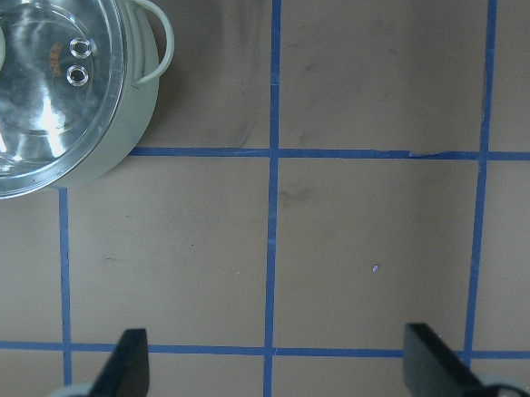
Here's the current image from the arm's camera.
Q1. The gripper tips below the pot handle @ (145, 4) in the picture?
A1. Yes.

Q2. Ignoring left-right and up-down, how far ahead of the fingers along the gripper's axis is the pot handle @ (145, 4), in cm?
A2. 20.6 cm along the approach axis.

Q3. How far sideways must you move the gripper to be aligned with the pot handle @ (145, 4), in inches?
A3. For the pot handle @ (145, 4): 3.6 in to the left.

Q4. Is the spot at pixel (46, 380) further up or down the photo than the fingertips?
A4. In the photo, the spot at pixel (46, 380) appears further down.

